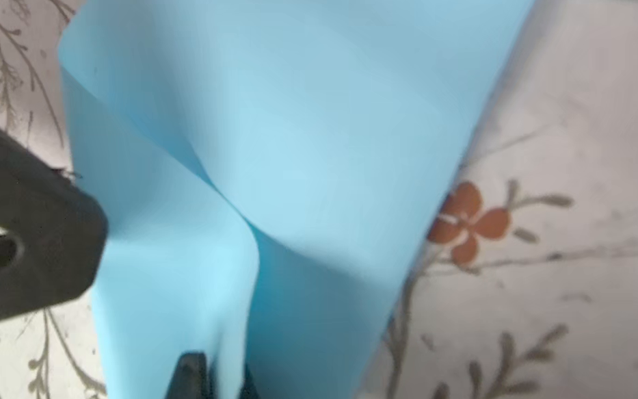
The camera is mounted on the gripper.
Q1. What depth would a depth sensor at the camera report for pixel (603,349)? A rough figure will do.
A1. 8 cm.

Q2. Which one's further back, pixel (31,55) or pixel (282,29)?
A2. Pixel (31,55).

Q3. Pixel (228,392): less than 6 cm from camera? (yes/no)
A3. No.

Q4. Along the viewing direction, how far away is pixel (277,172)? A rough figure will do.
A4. 9 cm.

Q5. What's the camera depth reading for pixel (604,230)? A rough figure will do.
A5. 8 cm.

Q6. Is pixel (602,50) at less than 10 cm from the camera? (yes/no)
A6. Yes.

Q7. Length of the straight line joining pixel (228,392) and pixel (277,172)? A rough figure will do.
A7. 4 cm.

